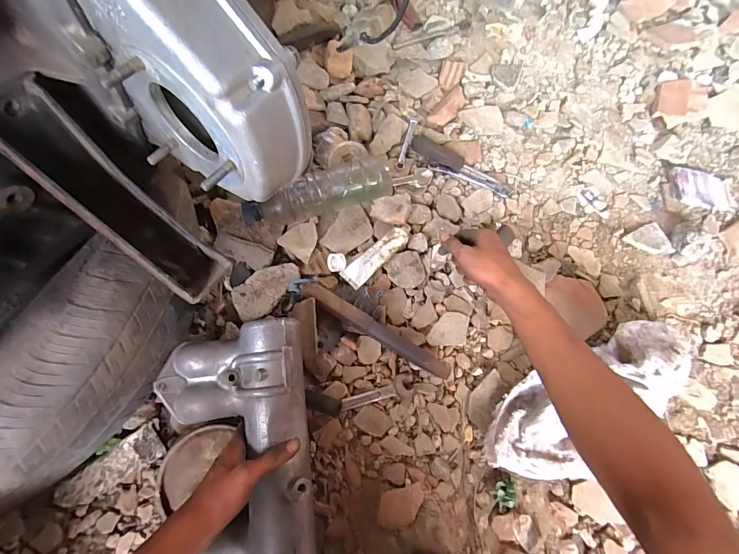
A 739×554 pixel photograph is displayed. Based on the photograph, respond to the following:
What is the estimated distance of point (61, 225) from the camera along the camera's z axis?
0.38 m

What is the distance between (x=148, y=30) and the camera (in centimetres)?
20.8

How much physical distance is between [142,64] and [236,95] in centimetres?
7.4

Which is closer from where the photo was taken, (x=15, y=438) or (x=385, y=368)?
(x=15, y=438)

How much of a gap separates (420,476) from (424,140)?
1.659 ft

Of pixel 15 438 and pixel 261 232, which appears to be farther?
pixel 261 232

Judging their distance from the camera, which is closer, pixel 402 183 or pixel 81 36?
pixel 81 36

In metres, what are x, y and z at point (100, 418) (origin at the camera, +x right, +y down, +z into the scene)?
(-0.299, 0.157, 0.399)

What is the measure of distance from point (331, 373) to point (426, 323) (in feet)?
0.53

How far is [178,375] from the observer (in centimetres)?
44.9

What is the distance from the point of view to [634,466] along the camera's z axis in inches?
11.90

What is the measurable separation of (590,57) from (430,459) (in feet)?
2.45

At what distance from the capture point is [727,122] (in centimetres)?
61.1

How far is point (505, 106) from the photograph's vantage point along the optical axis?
2.094 feet

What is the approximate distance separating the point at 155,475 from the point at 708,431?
75.9 centimetres

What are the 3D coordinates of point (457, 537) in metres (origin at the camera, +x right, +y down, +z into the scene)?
(0.117, 0.346, 0.478)

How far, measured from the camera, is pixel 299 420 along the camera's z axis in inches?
16.98

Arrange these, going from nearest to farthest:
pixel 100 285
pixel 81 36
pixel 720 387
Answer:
pixel 81 36, pixel 100 285, pixel 720 387

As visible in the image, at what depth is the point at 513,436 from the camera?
0.49 meters

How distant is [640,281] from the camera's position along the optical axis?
556mm

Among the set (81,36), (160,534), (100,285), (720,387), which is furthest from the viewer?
(720,387)

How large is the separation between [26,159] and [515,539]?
667mm

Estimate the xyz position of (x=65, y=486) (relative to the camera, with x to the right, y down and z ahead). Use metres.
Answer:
(-0.374, 0.258, 0.442)
